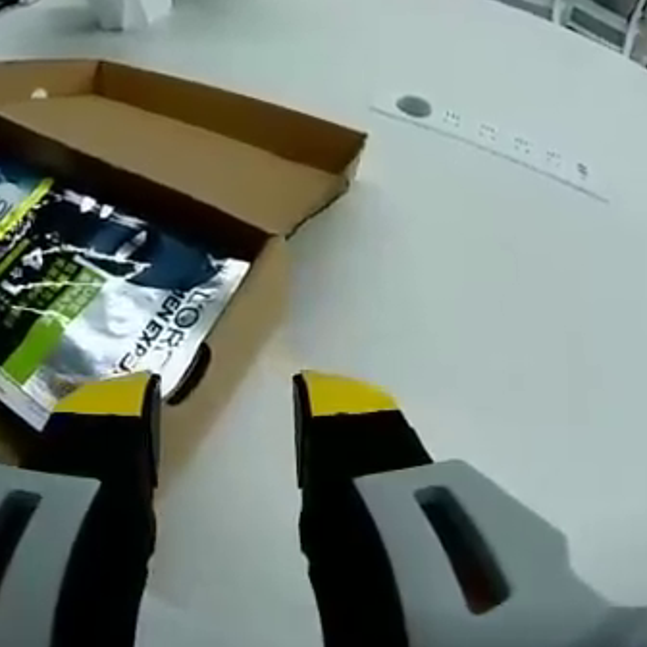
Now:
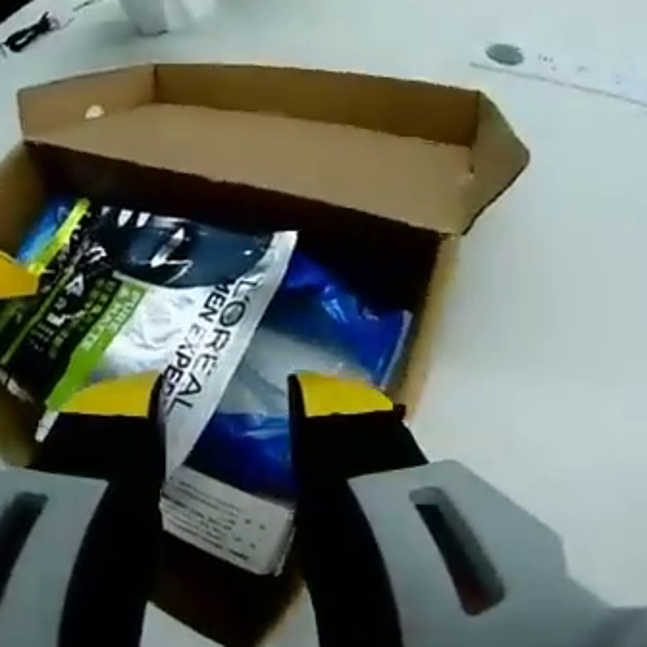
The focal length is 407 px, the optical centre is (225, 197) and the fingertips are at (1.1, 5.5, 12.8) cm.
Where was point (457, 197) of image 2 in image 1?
[297, 209]
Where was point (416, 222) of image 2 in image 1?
[259, 224]
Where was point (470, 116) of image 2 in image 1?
[350, 152]
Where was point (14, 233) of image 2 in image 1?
out of view
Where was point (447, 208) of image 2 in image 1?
[285, 216]
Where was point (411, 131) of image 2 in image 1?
[301, 158]
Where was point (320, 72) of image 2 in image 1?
[239, 95]
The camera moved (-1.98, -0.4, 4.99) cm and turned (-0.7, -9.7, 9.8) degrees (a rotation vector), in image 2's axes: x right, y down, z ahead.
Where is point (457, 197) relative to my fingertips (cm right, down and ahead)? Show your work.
Match in image 1: (297, 209)
Lens distortion: too large to triangulate
Depth ~ 15.6 cm
Right of the camera ~ 10.1 cm
Down from the camera ~ 0.0 cm
From the fingertips = (right, down, depth) - fingertips = (10.1, 0.0, 15.6) - (1.1, 5.5, 12.8) = (9.0, -5.5, 2.8) cm
Between the fingers? no
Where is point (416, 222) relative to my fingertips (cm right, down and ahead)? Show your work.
Match in image 1: (259, 224)
Lens distortion: too large to triangulate
Depth ~ 13.5 cm
Right of the camera ~ 6.9 cm
Down from the camera ~ 0.9 cm
From the fingertips = (right, down, depth) - fingertips = (6.9, 0.9, 13.5) - (1.1, 5.5, 12.8) = (5.8, -4.6, 0.7) cm
Between the fingers? no
